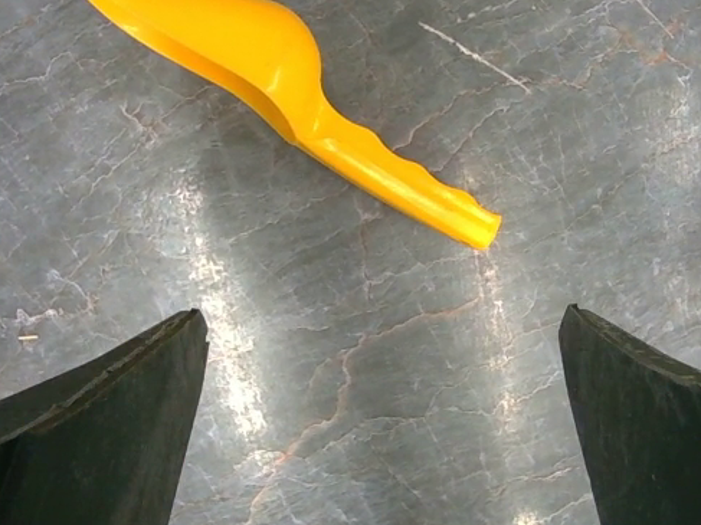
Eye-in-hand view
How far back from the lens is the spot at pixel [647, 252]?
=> Looks like 35.2 centimetres.
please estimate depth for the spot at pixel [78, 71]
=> About 29.6 centimetres.
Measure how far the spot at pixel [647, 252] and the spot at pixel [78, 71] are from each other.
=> About 31.6 centimetres apart.
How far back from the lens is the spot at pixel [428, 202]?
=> About 29.9 centimetres from the camera.
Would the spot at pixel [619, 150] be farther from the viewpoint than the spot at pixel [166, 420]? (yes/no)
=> yes
